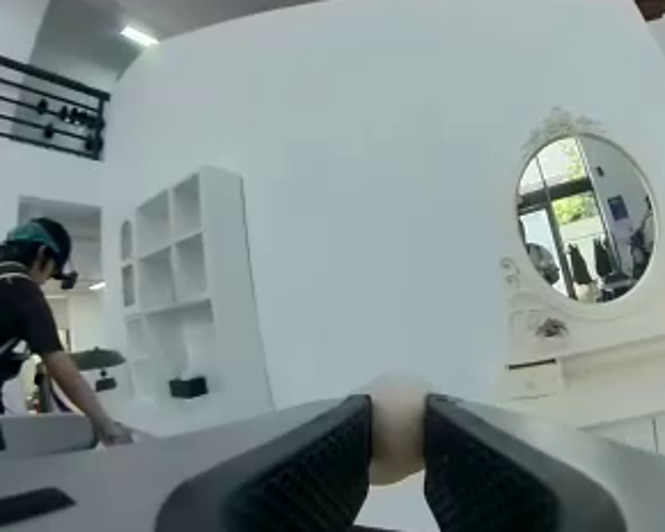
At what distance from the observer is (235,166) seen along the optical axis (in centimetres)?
189.8

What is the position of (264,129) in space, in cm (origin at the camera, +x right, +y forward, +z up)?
(-38.3, 178.8, 72.4)

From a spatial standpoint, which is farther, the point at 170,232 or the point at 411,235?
the point at 170,232

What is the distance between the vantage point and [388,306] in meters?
1.341

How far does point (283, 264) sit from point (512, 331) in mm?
1047

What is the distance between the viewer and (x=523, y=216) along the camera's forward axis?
1041mm

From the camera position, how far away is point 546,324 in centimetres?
96.3

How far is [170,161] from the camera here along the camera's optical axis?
2297mm

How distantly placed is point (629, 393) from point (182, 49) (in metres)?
3.429

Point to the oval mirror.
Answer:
[585,212]

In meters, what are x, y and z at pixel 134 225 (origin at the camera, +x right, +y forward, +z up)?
(-1.211, 2.024, 0.216)

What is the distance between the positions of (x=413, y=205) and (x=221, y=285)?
949 mm

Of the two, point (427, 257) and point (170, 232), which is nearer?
point (427, 257)

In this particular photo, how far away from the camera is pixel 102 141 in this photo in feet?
10.491

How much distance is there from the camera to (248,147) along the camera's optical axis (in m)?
1.848

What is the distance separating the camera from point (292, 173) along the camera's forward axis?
1.653m

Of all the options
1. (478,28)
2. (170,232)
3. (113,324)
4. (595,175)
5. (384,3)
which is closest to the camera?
(595,175)

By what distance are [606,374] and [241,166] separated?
1.891 m
